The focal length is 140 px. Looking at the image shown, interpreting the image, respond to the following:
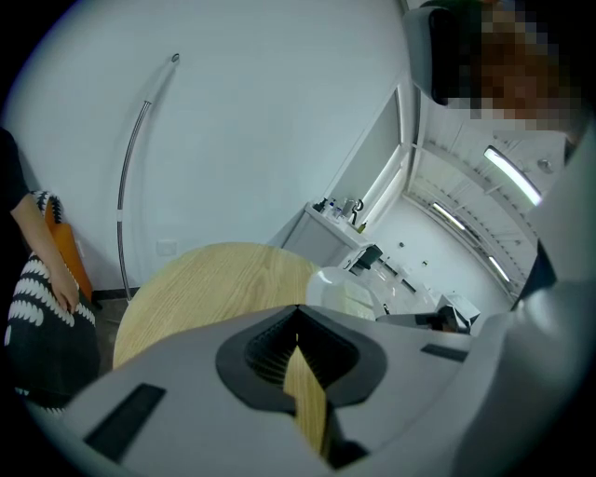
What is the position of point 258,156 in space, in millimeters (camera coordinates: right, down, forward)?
(-178, -385, 584)

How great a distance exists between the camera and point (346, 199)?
1.738 metres

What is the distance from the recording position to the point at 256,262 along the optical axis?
0.396 m

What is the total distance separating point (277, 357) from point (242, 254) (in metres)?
0.350

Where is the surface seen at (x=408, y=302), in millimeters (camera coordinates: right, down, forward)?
(2841, 1612, 2878)

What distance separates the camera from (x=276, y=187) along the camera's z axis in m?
0.775

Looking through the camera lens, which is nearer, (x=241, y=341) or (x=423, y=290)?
(x=241, y=341)

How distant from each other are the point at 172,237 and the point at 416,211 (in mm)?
5175

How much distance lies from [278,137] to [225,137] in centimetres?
25.1

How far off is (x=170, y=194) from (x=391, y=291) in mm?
3945

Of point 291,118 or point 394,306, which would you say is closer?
point 291,118

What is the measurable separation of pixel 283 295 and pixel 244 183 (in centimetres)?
55.1

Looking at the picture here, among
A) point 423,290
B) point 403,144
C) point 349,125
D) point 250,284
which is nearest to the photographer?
point 250,284

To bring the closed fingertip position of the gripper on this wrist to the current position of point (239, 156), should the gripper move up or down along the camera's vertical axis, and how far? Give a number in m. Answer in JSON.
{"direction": "up", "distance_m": 0.412}

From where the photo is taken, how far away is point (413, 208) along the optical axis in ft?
11.526

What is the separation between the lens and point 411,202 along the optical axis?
3.527 meters

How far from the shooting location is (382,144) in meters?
1.467

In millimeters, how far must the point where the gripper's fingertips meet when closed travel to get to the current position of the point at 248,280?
259

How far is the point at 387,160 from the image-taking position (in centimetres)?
190.1

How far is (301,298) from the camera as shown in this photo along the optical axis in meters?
0.364

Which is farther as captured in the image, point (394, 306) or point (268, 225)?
point (394, 306)

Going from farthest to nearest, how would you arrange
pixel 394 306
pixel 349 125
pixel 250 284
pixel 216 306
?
pixel 394 306, pixel 349 125, pixel 250 284, pixel 216 306

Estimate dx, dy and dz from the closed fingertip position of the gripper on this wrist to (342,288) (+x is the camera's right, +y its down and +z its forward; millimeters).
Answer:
(61, 21, 93)

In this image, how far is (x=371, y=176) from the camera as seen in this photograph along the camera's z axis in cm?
183.6

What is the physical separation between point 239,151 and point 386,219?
463.5cm

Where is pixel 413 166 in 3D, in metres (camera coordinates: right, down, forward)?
(2.496, -1.579, 2.331)

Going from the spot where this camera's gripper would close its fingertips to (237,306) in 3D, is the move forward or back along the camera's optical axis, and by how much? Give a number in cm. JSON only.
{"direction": "forward", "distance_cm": 14.8}
